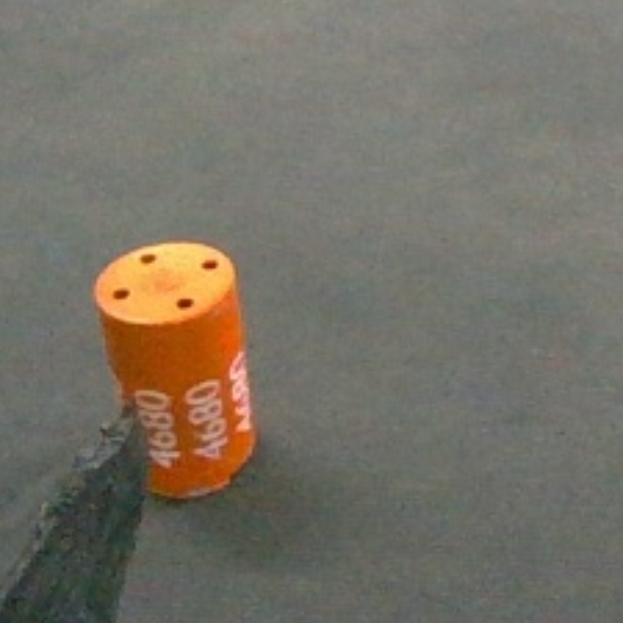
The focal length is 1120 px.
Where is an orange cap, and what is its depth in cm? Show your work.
Location: (181, 366)
Edge pixels: (157, 243), (207, 493)
Size in the image = sqrt((207 - 157)^2 + (493 - 243)^2) = 255 px
True size: about 8.8 cm
Depth = focal length * true size / size in the image = 1120 * 8.8 / 255 = 38.7 cm
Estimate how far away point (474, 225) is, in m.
0.545
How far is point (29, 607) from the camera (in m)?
0.080
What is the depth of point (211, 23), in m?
0.778
